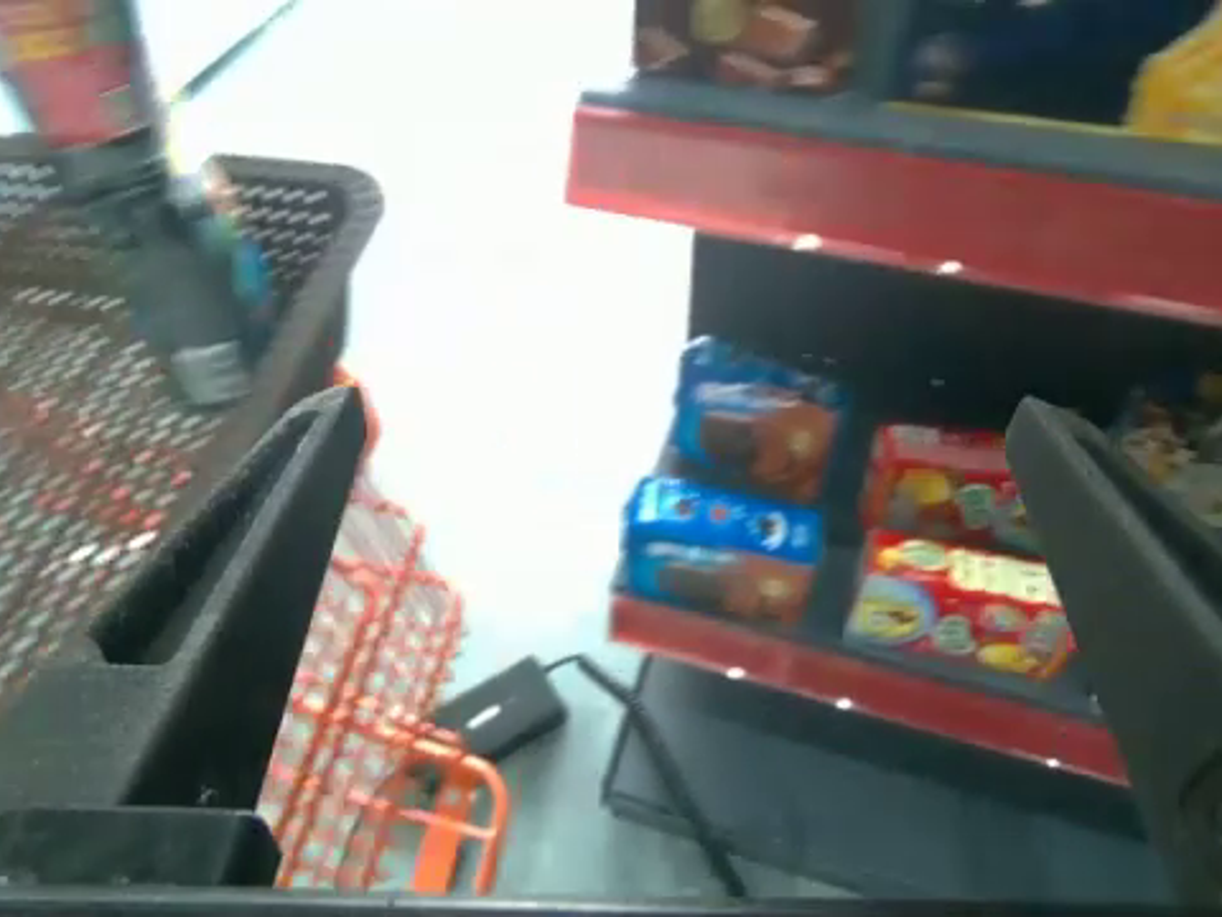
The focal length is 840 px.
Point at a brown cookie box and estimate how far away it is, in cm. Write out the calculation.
Pixel: (739, 42)
Edges: (635, 47), (851, 47)
Apparent size = 851 - 635 = 216 px
True size ≈ 8.0 cm
Distance = focal length × true size / apparent size = 840 × 8.0 / 216 = 31.1 cm
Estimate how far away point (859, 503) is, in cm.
64.4
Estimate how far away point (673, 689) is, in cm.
96.5
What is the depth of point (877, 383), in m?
0.64
